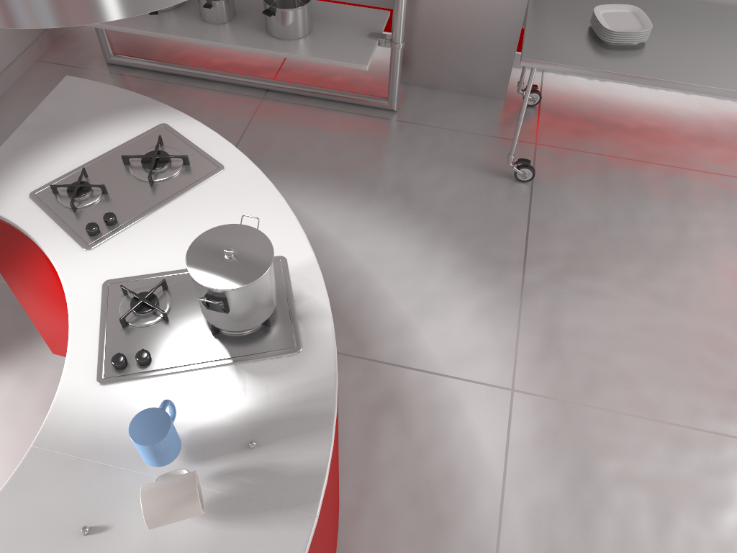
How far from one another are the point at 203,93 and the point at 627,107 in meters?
2.37

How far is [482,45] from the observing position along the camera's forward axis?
3.36 m

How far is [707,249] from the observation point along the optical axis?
2.91 m

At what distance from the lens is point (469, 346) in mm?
2539

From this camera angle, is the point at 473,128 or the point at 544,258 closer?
the point at 544,258

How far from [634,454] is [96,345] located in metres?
1.83

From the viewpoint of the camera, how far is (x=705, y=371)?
2.50 metres

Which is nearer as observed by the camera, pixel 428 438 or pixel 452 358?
pixel 428 438

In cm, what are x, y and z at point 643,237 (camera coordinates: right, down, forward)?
(127, -18, 295)

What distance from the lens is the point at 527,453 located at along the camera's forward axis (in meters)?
2.26

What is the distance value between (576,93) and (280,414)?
117 inches

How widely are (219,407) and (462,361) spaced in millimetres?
1316

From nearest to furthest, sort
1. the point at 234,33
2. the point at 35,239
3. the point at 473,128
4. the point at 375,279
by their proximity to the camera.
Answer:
the point at 35,239 < the point at 375,279 < the point at 234,33 < the point at 473,128

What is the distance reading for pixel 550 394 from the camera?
242cm

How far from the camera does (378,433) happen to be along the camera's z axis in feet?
7.51

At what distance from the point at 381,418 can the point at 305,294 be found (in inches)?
36.1

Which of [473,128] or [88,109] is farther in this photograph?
[473,128]

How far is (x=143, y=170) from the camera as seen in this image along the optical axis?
182 centimetres

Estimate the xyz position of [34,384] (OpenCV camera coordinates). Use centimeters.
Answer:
(-124, 40, 237)

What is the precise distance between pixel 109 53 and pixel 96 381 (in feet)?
9.23

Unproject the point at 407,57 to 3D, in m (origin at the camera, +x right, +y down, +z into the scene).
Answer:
(0.21, -1.20, 3.52)

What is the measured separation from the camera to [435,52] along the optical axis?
3.45m

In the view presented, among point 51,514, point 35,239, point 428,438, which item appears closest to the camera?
point 51,514
